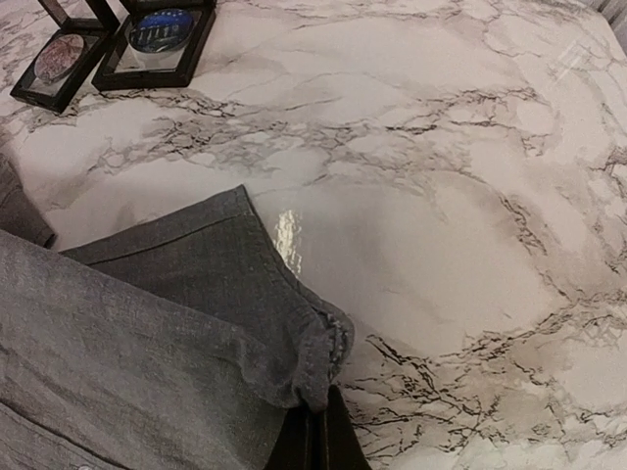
Of the spot at (x=528, y=441) and the spot at (x=558, y=186), the one nearer the lens is the spot at (x=528, y=441).
In camera coordinates, the spot at (x=542, y=343) has a depth of 14 centimeters.
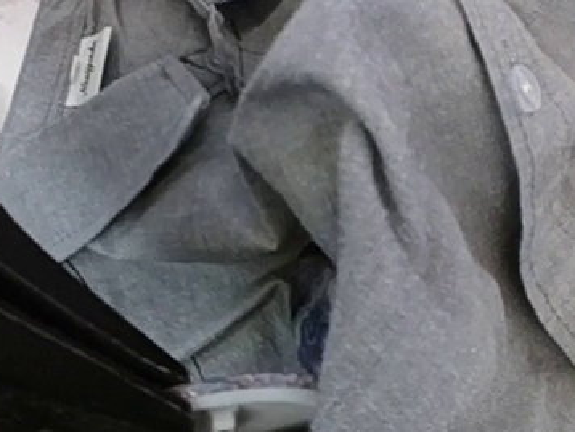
Of the spot at (x=534, y=387) and the spot at (x=21, y=214), the one nearer the lens is the spot at (x=534, y=387).
In camera coordinates, the spot at (x=5, y=121) has a depth of 22 centimeters.
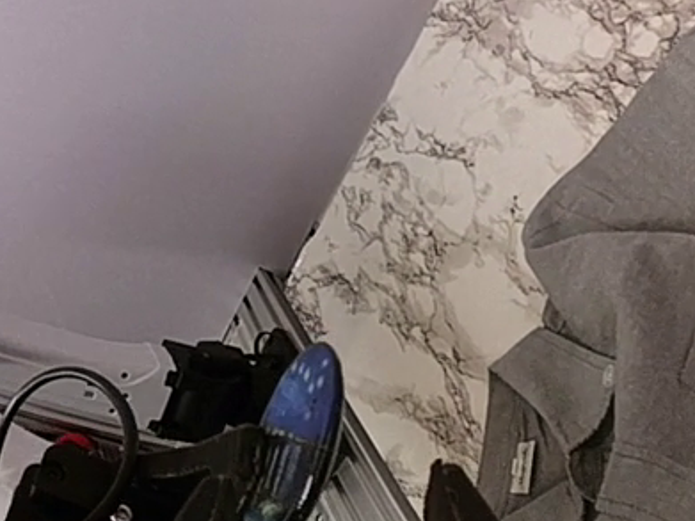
Of the spot at (x=279, y=200) and the spot at (x=678, y=518), the one nearer the lens is the spot at (x=678, y=518).
In camera coordinates, the spot at (x=671, y=381) has a depth of 24 centimeters.
